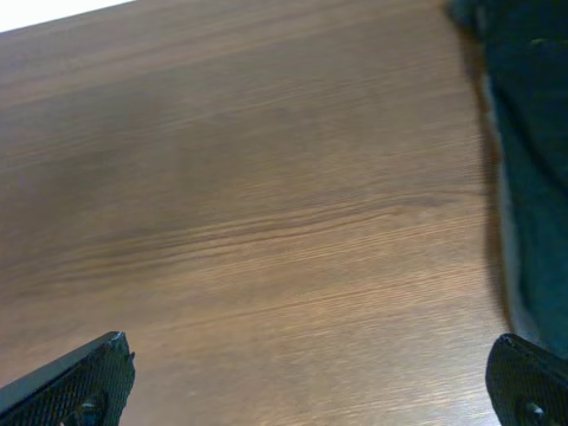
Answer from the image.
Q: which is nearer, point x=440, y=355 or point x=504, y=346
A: Point x=504, y=346.
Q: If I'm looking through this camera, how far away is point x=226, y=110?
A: Approximately 0.492 metres.
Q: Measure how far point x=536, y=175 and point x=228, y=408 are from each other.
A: Approximately 0.373 metres.
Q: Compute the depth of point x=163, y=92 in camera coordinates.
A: Approximately 0.520 metres.
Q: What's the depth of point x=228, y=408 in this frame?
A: Approximately 0.364 metres.
